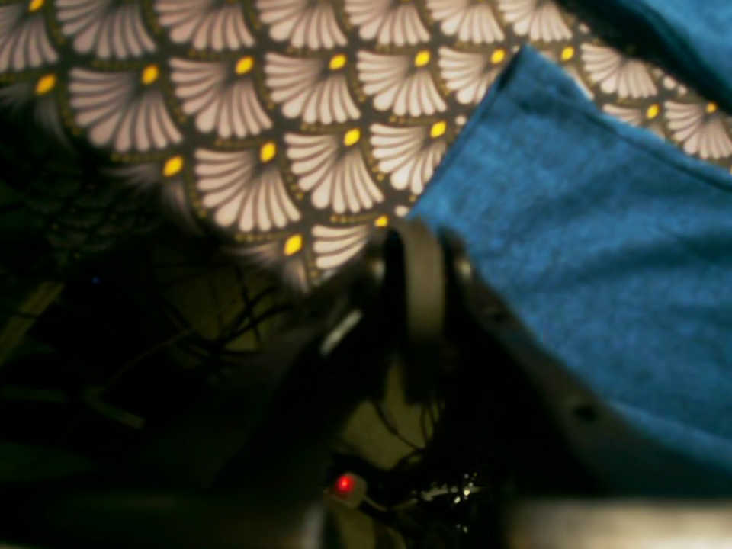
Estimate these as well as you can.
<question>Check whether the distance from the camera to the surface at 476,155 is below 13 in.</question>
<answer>yep</answer>
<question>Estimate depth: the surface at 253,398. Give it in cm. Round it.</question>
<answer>7 cm</answer>
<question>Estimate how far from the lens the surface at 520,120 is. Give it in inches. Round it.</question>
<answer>5 in</answer>
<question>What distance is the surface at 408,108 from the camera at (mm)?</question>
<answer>136 mm</answer>
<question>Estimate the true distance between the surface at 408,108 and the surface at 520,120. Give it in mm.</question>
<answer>39 mm</answer>
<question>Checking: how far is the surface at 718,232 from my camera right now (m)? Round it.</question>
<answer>0.13 m</answer>
